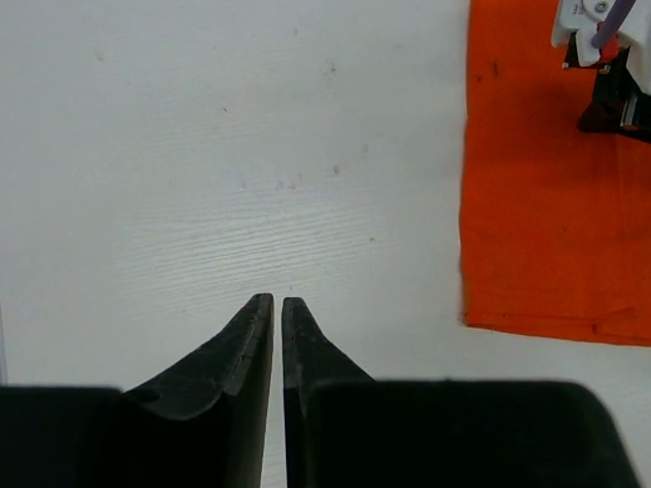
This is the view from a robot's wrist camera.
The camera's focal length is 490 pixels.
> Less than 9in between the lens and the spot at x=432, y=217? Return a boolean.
false
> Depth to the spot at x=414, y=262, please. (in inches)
~15.6in
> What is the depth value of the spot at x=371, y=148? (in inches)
~15.9in
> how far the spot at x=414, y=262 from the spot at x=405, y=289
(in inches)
~0.9in
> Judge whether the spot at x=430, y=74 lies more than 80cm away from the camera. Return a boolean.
false
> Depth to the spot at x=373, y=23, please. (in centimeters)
~41.7cm
